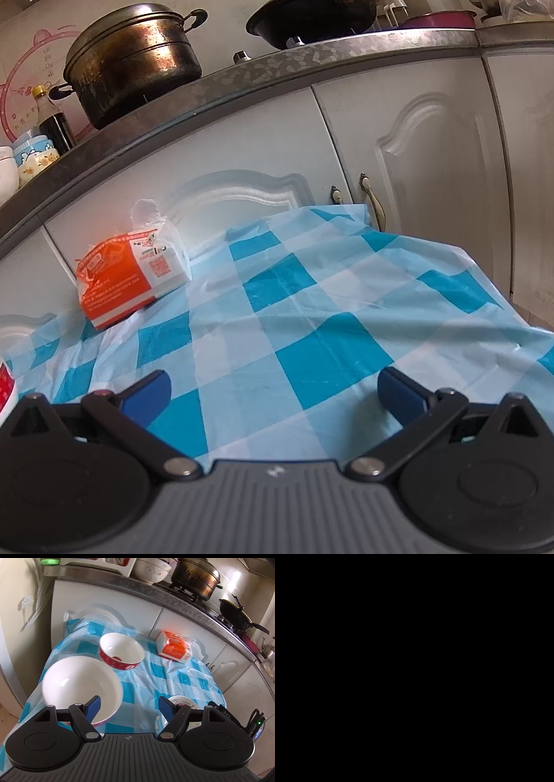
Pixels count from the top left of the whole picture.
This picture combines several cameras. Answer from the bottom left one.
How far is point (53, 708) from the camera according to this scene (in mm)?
80

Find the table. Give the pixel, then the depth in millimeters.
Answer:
(171,675), 398 millimeters

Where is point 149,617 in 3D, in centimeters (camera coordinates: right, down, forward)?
(6.2, -18.3, 43.4)

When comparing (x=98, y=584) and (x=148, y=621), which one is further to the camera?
(x=148, y=621)

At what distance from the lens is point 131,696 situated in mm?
284

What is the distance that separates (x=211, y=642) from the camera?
50.5 centimetres

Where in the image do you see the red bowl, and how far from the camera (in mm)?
(122,652), 344 mm

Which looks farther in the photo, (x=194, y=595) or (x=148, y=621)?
(x=194, y=595)

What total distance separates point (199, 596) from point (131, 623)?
0.414 meters

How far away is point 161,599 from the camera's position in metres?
0.369

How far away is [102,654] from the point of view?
27.4cm

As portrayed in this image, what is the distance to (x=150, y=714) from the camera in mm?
268

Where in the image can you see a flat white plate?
[182,703]

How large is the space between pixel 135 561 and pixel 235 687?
1.051m

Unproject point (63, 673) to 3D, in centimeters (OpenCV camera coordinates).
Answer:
(-11.9, 1.0, 20.1)

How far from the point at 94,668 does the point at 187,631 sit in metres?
0.409

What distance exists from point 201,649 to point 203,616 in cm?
17.6

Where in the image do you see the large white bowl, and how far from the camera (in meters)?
(81, 685), 0.222 meters

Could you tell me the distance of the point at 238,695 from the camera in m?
0.707

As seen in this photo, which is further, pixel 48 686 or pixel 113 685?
pixel 113 685
